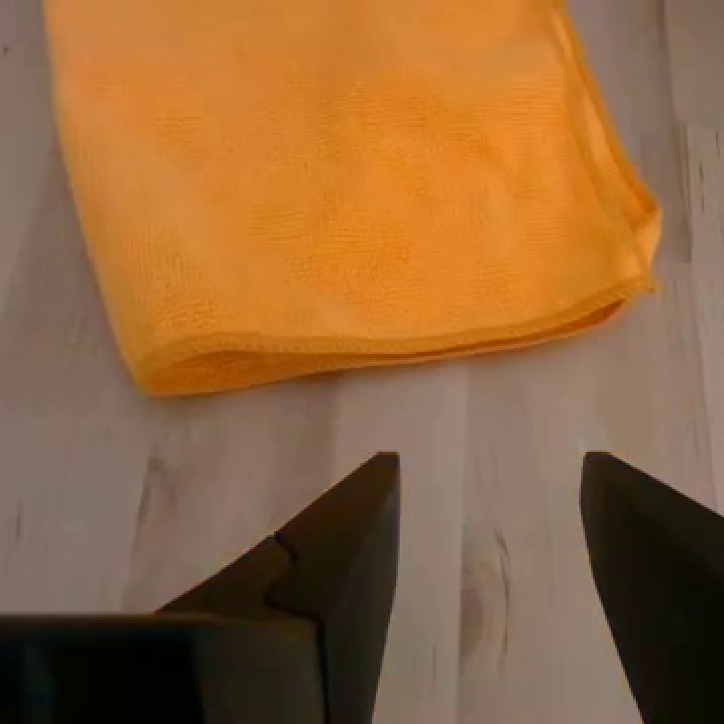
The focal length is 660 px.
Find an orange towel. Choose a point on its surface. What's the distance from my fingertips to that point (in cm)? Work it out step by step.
Where the fingertips would meet: pixel (502, 479), depth ~ 10.9 cm
Orange towel: pixel (367, 204), depth ~ 22.2 cm
Ahead = object depth - fingertip depth = 22.2 - 10.9 = 11.3 cm
Right of the fingertips ~ -3.5 cm
Down from the fingertips ~ -7.4 cm
Total distance = sqrt(ahead**2 + right**2 + down**2) = sqrt(11.3**2 + (-3.5)**2 + (-7.4)**2) = 14.0 cm
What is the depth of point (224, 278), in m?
0.192
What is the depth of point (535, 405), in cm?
21.9
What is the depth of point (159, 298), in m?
0.179
